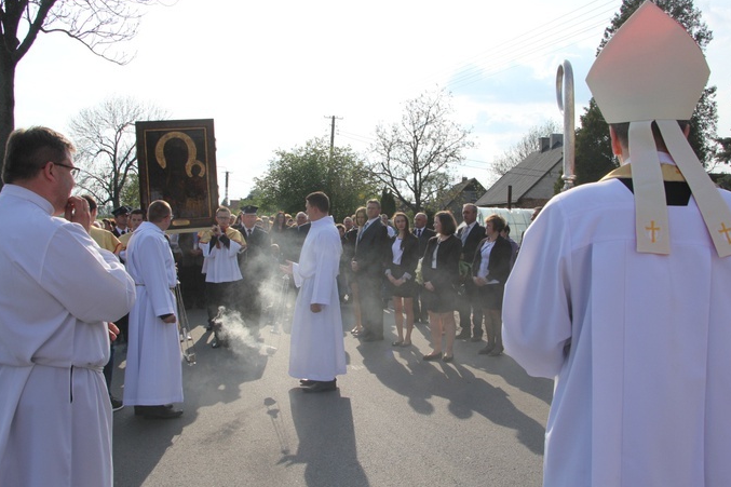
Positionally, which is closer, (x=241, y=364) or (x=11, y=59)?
(x=241, y=364)

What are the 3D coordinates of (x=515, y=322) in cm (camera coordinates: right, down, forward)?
(52, 27, 209)

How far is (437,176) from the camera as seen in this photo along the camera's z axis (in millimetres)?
45361

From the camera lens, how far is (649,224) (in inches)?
74.1

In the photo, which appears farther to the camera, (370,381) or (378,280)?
(378,280)

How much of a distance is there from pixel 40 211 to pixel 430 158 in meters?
43.4

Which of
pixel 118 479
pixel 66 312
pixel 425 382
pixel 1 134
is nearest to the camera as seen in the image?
pixel 66 312

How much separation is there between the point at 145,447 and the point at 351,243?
7323 millimetres

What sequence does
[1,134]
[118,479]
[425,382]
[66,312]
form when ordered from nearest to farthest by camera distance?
[66,312] < [118,479] < [425,382] < [1,134]

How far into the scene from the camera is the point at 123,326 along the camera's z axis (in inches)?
348

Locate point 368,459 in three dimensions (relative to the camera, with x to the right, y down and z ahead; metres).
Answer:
(0.02, 1.67, 4.65)

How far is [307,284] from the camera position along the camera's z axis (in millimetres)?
6794

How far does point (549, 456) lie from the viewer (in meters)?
2.03

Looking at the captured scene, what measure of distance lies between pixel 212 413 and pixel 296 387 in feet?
3.75

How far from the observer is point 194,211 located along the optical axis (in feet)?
25.7

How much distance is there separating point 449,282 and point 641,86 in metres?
6.05

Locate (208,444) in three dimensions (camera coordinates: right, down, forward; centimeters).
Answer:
(-131, 169, 505)

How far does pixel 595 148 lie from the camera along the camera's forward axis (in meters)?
34.1

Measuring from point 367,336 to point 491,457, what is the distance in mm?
5074

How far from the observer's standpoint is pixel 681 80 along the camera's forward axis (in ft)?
6.83

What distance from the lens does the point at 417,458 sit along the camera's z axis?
4.67m

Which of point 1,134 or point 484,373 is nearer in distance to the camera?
point 484,373

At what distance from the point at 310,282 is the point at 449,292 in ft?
6.90
